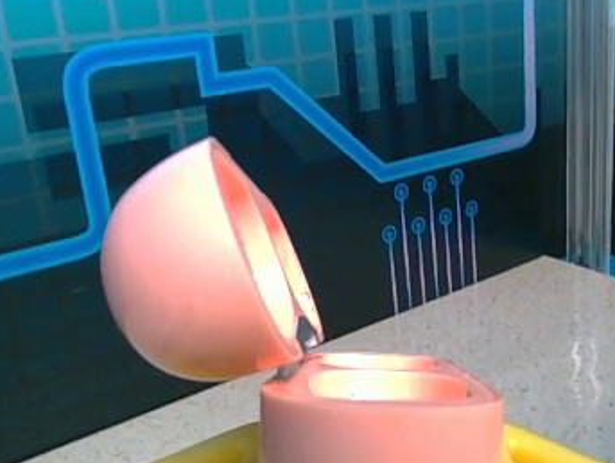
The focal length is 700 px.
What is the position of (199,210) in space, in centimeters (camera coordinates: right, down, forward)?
(-1.2, -0.2, 7.9)

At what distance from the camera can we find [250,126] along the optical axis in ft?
1.935

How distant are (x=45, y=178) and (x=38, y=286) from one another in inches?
3.13

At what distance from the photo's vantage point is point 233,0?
1.838 feet

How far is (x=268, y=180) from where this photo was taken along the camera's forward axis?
608 millimetres

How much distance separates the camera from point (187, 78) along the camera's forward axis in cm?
55.4

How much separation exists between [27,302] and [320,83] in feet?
0.966

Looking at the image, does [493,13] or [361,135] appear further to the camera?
[493,13]

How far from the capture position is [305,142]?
62.0 centimetres

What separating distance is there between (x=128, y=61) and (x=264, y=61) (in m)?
0.114

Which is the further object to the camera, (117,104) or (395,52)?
(395,52)

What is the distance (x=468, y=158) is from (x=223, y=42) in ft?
0.966

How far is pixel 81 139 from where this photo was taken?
20.63 inches

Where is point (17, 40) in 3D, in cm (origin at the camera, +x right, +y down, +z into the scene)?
(-19.8, -13.1, 48.9)

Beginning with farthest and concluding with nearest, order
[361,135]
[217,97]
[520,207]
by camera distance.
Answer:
[520,207], [361,135], [217,97]

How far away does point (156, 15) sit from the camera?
1.746 feet

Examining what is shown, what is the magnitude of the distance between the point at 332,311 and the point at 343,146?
0.158 m

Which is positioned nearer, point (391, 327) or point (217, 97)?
point (217, 97)

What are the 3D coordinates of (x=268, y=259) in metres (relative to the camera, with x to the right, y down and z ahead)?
(-0.005, 0.004, 0.102)

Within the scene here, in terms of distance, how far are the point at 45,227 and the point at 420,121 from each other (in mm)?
355

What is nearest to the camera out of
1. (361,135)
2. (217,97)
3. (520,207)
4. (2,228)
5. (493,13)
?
(2,228)

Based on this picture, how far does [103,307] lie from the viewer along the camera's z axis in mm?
557

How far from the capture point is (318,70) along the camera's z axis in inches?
24.08
